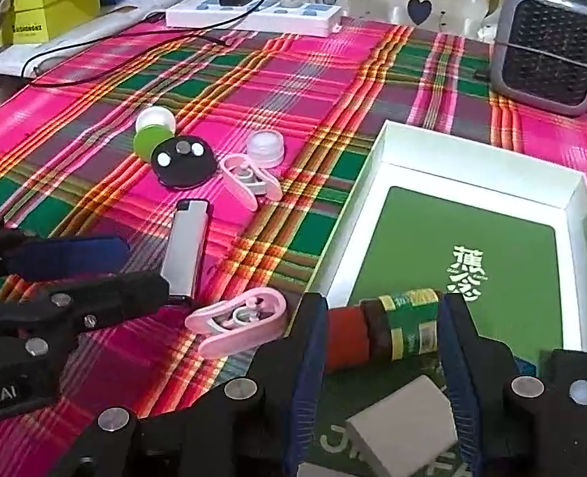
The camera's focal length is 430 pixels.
[request] How far back from the lens is the red-capped jar at pixel (x=382, y=330)? Tell me briefly.
[reply] 0.176m from the camera.
[request] Find how much deeper the pink clip at pixel (x=239, y=320) is than the white charger cube at pixel (x=406, y=435) in this image. Tell me briefly.
[reply] by 0.053m
[request] Using depth, how far is the point at (x=209, y=213) from the silver lighter at pixel (x=187, y=250)? Tell me briefly.
[reply] Around 0.035m, point to point.
[request] Guess how far the silver lighter at pixel (x=187, y=250) is from the lens. Tell me briefly.
[reply] Roughly 0.242m from the viewpoint.
[request] Is the point at (x=245, y=392) nearer to the point the photo was taken from than the point at (x=445, y=263)?
[reply] Yes
